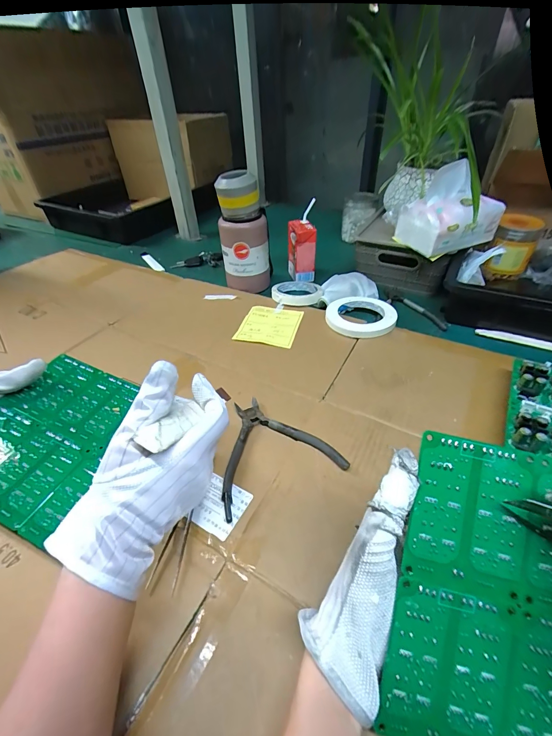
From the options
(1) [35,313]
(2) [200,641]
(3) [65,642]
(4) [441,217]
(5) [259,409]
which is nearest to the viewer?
(3) [65,642]

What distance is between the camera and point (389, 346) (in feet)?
1.651

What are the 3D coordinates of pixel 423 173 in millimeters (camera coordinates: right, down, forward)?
(273, -361, 609)

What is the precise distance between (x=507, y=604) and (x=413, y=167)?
67.8 centimetres

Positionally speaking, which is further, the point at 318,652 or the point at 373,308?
the point at 373,308

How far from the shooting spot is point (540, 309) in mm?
479

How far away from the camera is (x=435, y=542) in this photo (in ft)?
0.655

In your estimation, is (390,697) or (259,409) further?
(259,409)

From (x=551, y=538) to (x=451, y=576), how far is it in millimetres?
64

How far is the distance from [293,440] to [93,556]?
22.5cm

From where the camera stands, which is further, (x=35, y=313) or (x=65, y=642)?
(x=35, y=313)

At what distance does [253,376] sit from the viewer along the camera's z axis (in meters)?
0.465

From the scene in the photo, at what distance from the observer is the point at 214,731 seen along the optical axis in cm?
21.2

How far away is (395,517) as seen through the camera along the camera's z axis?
19.7 cm

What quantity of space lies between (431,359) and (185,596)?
1.365 feet

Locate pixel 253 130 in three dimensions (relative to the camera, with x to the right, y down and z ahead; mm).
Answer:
(-75, -784, 1082)

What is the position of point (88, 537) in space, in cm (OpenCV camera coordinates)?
(-11.7, 10.5, 20.4)

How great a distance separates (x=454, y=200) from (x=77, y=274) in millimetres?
751

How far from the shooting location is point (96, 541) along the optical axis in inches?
8.02

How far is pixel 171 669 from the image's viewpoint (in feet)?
0.766

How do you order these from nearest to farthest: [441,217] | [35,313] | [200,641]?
1. [200,641]
2. [441,217]
3. [35,313]

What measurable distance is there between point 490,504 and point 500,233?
590 millimetres

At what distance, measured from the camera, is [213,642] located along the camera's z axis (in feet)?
0.803
